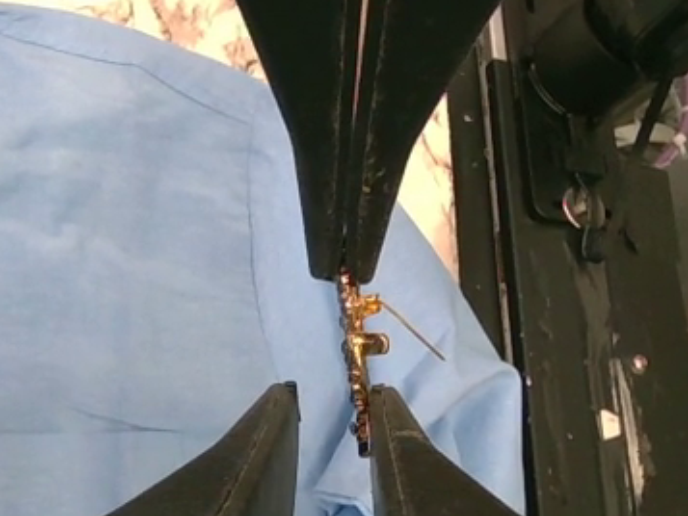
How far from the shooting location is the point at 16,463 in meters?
0.28

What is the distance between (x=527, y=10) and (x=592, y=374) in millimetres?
239

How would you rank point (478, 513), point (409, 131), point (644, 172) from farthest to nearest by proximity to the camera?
1. point (644, 172)
2. point (409, 131)
3. point (478, 513)

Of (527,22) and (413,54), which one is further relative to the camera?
(527,22)

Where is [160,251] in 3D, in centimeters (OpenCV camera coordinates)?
(-8.2, -0.3, 34.0)

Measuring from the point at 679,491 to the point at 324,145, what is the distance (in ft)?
1.24

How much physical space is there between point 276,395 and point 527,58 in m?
0.39

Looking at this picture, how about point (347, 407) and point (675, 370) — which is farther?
point (675, 370)

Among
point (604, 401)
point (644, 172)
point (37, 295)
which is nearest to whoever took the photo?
point (37, 295)

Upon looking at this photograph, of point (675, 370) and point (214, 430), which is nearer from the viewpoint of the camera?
point (214, 430)

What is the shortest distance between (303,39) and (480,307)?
0.33 m

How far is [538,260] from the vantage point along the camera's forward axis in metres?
0.43

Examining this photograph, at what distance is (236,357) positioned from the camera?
0.33 m

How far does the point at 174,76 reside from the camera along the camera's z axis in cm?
37.7

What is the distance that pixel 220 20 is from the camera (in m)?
0.41

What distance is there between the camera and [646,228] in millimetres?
469

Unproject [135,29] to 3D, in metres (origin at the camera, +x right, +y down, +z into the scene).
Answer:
(-0.102, -0.112, 0.381)

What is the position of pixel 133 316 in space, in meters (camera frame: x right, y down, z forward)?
(-0.089, 0.025, 0.321)

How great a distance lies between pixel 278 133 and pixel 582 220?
0.616ft

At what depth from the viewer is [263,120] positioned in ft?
1.27

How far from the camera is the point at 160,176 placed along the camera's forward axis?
0.35 m

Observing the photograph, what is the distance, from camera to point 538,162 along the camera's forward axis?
449 mm

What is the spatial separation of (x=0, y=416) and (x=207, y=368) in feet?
0.27
